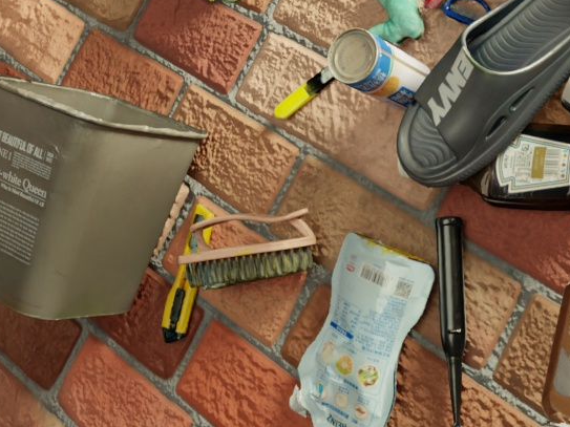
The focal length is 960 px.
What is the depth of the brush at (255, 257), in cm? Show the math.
Edge pixels: (178, 258), (315, 237)
Real span across the line of sight ≈ 14.2 cm
Span in the image = √((315 − 178)² + (258 − 237)²) = 139 px
Depth = focal length × real span / span in the image = 960 × 14.2 / 139 = 98.1 cm
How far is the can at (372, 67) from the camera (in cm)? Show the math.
Edge pixels: (331, 44), (417, 89)
Real span across the line of sight ≈ 9.4 cm
Span in the image = √((417 − 331)² + (89 − 44)²) = 97 px
Depth = focal length × real span / span in the image = 960 × 9.4 / 97 = 93.0 cm
